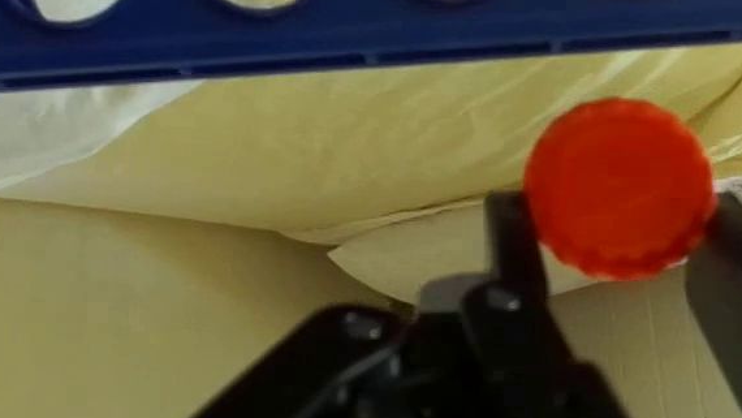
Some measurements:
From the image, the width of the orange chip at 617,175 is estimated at 1.2 in.
